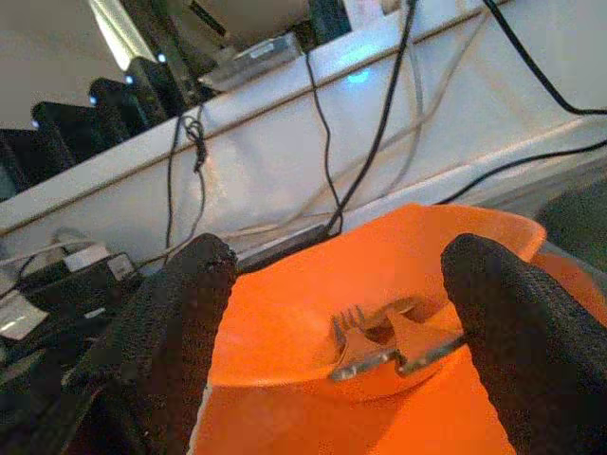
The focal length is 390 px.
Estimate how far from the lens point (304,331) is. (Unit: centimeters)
approx. 28.4 cm
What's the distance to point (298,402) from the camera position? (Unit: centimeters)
approx. 21.9 cm
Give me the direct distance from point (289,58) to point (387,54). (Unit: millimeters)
approx. 117 mm
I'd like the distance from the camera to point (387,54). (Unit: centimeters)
approx. 45.7 cm
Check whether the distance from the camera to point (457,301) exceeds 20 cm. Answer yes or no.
no
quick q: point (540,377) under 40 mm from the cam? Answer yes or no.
no
